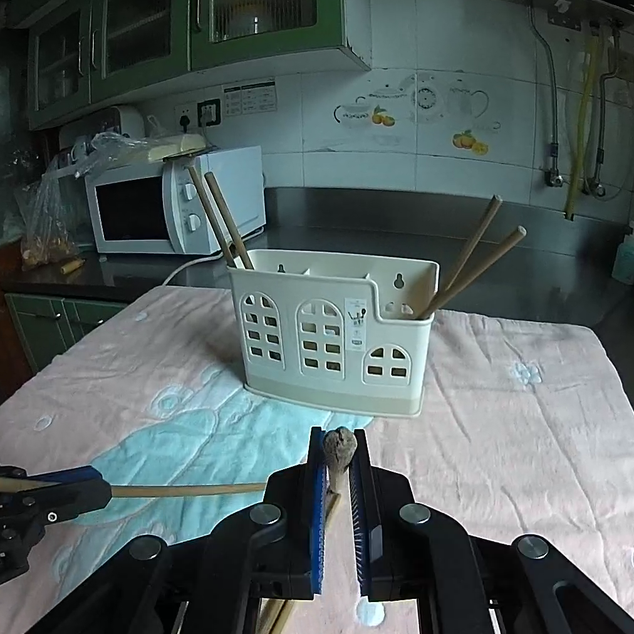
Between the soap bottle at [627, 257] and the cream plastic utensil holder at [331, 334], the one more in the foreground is the cream plastic utensil holder.
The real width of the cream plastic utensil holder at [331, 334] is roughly 18.6 cm.
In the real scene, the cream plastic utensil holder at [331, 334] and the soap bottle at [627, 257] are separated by 87.0 cm, point to point.
